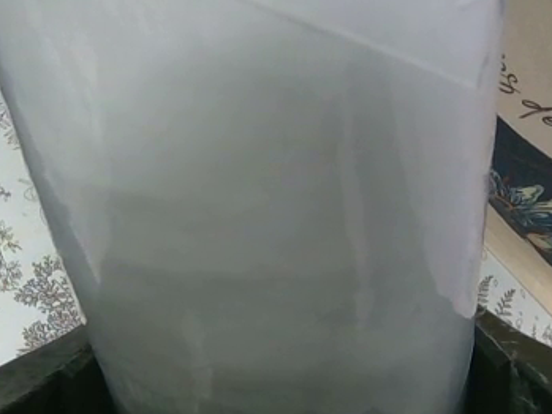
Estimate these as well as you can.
Ranking the point at <139, 217> and the point at <494, 176> by depth, the farther comes out as the point at <494, 176>.
The point at <98, 240> has a depth from the camera of 7.3 cm.
The estimated depth of the point at <2, 21> from the camera is 6.4 cm.
The camera sees the point at <92, 403> at a depth of 9.8 cm.
As far as I can tell, the point at <64, 75> is 6.3 cm from the camera.
The real-world distance between the point at <98, 240> and the point at <64, 75> is approximately 2.0 cm.
